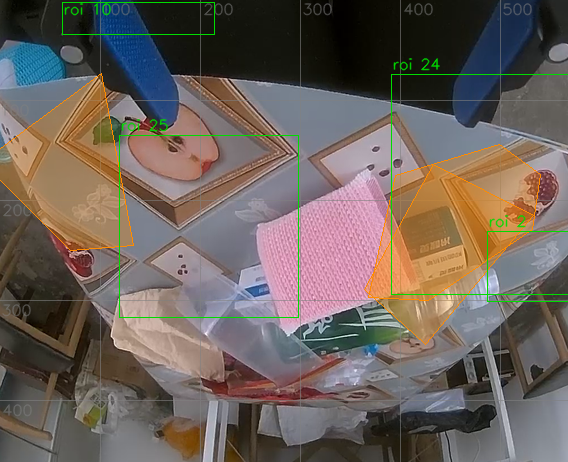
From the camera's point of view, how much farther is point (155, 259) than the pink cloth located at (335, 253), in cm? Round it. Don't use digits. Ten centimetres
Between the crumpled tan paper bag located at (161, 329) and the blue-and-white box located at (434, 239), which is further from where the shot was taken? The crumpled tan paper bag
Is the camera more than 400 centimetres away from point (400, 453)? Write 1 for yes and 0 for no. 0
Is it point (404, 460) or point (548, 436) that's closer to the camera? Point (548, 436)
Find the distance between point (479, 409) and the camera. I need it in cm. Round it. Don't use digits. One hundred sixteen centimetres
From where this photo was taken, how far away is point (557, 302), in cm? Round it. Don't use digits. One hundred thirty-two centimetres
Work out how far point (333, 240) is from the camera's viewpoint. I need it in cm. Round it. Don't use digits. Twenty-five centimetres
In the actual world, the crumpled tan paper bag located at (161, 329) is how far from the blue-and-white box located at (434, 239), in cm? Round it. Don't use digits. Twenty-eight centimetres
